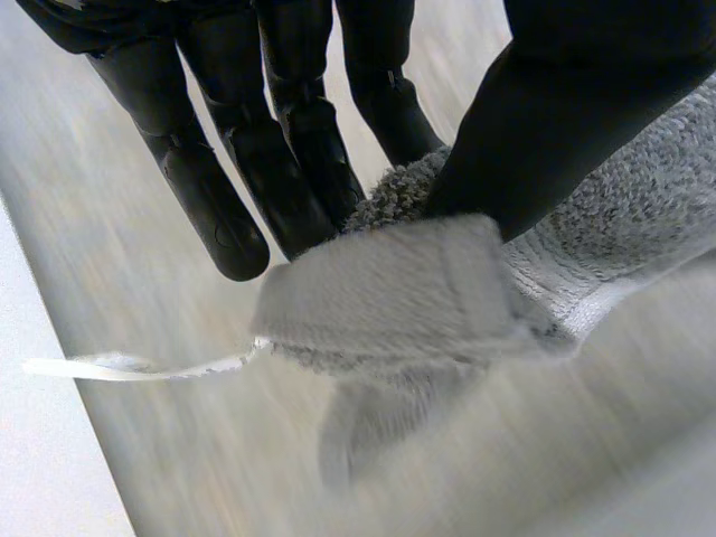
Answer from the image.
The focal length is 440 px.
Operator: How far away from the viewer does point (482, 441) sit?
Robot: 56.4 cm.
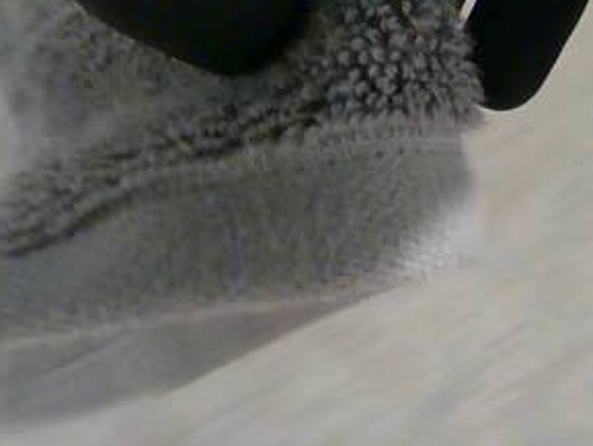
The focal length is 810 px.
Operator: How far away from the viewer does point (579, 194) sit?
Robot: 46.7 cm.
